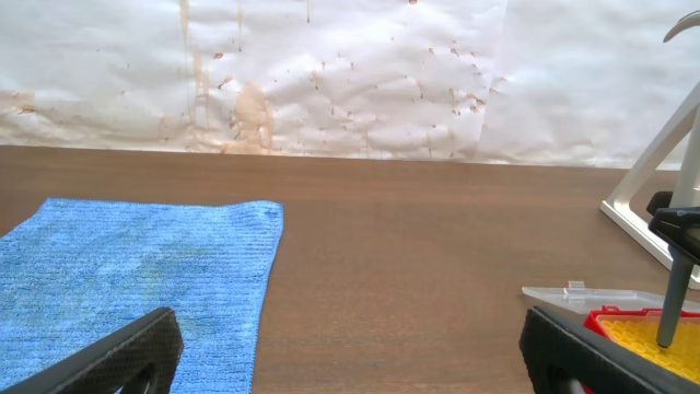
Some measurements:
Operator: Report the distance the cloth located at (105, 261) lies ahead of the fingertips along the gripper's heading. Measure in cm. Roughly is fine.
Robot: That'd be 20 centimeters.
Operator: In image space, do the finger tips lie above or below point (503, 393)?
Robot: The finger tips appear above point (503, 393) in the picture.
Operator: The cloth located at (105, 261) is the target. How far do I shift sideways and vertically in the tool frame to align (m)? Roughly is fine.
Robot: You'd move 0.25 meters left and 0.14 meters down.
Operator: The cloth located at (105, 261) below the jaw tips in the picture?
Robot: No.
